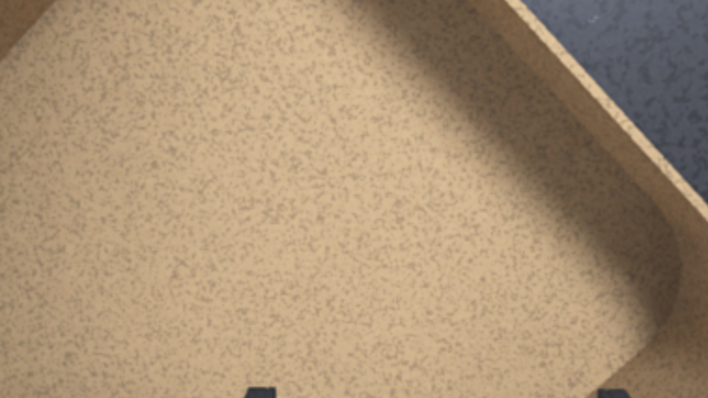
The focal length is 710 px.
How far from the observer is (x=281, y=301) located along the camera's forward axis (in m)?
0.209

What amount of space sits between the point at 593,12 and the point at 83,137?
14.6cm

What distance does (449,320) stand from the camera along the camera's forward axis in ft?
0.685

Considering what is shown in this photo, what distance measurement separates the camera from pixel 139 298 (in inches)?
8.26

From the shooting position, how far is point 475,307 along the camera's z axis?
0.682 feet

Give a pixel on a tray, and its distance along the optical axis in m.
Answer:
(234,225), 0.205 m

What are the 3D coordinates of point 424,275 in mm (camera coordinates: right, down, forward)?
(21, 22, 206)

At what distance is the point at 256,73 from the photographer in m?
0.197

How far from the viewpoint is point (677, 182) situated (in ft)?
0.528

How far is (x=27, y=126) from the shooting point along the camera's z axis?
201 millimetres

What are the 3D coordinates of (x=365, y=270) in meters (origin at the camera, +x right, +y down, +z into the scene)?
(0.003, 0.021, 0.207)

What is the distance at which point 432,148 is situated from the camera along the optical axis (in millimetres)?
199
